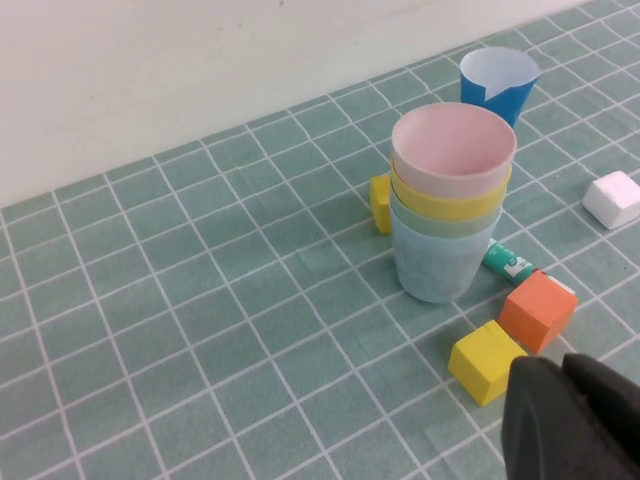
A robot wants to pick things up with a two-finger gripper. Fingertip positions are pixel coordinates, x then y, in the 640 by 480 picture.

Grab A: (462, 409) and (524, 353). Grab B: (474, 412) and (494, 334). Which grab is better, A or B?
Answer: A

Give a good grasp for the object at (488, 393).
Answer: [[434, 357], [525, 381]]

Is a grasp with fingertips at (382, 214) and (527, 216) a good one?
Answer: No

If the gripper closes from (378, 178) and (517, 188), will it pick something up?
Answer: Yes

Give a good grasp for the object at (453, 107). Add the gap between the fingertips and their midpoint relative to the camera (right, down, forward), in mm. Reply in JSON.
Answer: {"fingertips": [[379, 168], [517, 185]], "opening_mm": 90, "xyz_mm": [83, -47, 406]}

